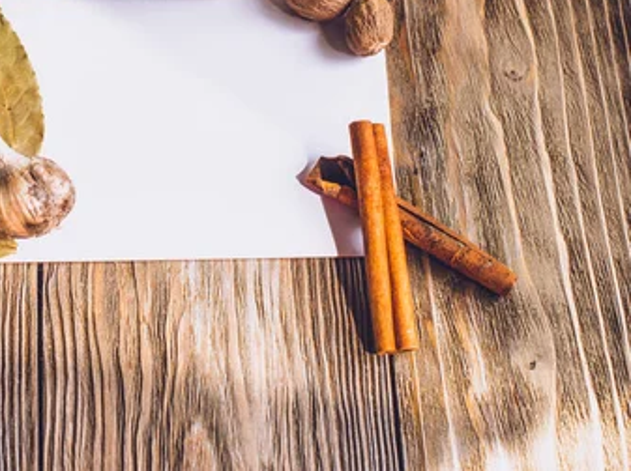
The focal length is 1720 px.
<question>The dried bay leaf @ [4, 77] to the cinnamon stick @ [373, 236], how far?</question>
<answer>15.2 cm</answer>
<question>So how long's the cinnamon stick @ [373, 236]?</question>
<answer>8.4 cm</answer>
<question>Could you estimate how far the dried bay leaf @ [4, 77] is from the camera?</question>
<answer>66.1 cm</answer>
